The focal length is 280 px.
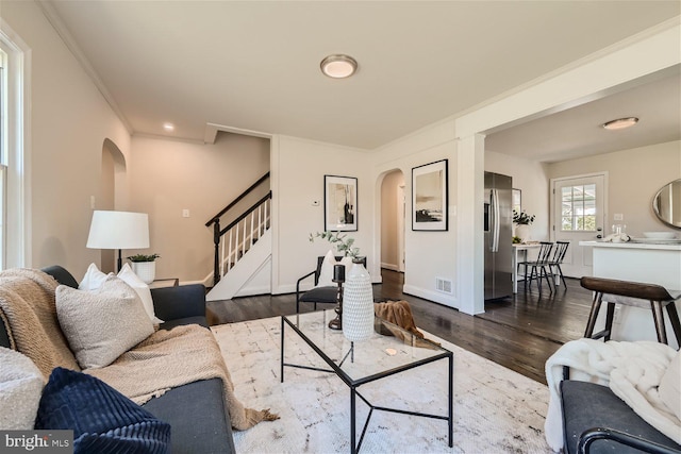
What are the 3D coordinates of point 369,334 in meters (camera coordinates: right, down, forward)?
(0.16, 0.60, 1.55)

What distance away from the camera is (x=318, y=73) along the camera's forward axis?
8.41 ft

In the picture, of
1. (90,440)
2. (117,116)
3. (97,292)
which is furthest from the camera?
(117,116)

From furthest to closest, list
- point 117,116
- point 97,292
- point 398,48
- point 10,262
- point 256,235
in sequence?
1. point 256,235
2. point 117,116
3. point 398,48
4. point 10,262
5. point 97,292

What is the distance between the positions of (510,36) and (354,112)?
173 centimetres

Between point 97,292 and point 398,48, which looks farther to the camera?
point 398,48

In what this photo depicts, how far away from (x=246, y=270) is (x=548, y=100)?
4.11 m

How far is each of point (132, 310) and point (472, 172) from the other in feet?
11.3

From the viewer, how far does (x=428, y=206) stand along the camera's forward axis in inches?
157

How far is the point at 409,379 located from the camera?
1.88m

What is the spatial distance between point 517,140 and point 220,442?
538 cm

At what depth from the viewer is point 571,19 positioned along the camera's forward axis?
189 centimetres

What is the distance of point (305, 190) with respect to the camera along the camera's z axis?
176 inches

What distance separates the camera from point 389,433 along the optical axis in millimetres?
1405

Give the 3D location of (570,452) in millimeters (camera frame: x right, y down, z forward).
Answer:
(762, 746, 917)

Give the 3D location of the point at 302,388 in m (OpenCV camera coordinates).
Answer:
(-0.24, 1.03, 1.77)

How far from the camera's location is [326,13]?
72.7 inches

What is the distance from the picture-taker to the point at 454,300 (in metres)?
3.56

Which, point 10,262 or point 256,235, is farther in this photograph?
point 256,235

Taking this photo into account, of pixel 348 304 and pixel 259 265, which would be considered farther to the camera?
pixel 259 265

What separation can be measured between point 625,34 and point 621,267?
5.58 feet

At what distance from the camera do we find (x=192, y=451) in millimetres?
781

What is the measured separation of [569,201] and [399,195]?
3.52 meters
